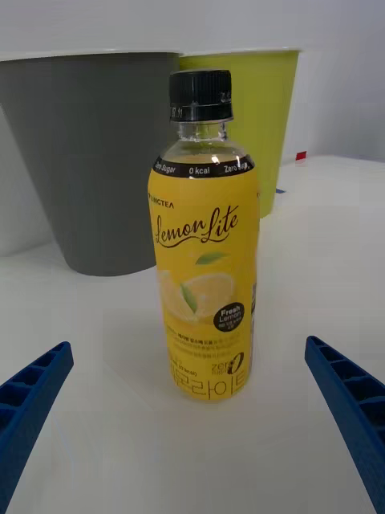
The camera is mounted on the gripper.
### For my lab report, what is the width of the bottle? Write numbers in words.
six centimetres

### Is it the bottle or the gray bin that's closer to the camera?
the bottle

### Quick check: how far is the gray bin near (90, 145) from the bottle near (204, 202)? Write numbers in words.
twenty centimetres

